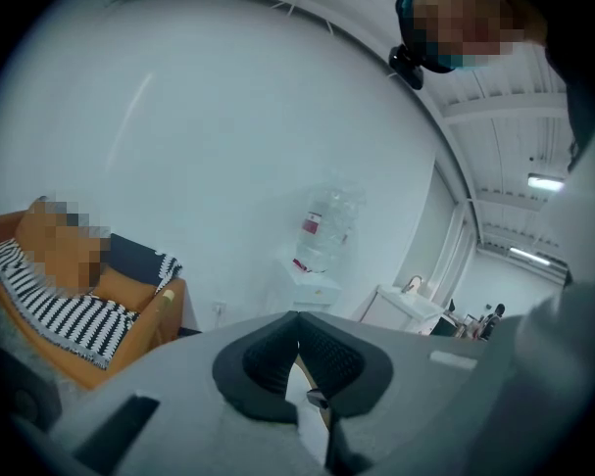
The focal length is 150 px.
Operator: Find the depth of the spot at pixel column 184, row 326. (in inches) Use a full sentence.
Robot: The spot at pixel column 184, row 326 sits 32.7 inches from the camera.
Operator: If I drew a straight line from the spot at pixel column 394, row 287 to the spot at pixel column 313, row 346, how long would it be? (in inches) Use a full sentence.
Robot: As the crow flies, the spot at pixel column 394, row 287 to the spot at pixel column 313, row 346 is 72.6 inches.
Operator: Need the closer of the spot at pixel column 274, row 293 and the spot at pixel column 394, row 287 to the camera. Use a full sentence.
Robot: Weighing the spot at pixel column 274, row 293 against the spot at pixel column 394, row 287 for camera distance, the nearer is the spot at pixel column 274, row 293.
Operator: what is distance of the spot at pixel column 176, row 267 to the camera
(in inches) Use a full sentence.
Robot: The distance from the camera to the spot at pixel column 176, row 267 is 28.6 inches.
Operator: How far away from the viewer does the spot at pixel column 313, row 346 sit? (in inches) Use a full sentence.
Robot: The camera is separated from the spot at pixel column 313, row 346 by 3.4 inches.
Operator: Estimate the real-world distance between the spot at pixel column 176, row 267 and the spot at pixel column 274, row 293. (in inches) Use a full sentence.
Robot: The distance of the spot at pixel column 176, row 267 from the spot at pixel column 274, row 293 is about 24.0 inches.
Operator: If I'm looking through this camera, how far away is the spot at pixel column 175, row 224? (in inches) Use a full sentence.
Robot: The estimated depth of the spot at pixel column 175, row 224 from the camera is 27.3 inches.
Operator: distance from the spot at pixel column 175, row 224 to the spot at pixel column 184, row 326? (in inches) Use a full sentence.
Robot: Taking depth into account, the spot at pixel column 175, row 224 and the spot at pixel column 184, row 326 are 29.7 inches apart.
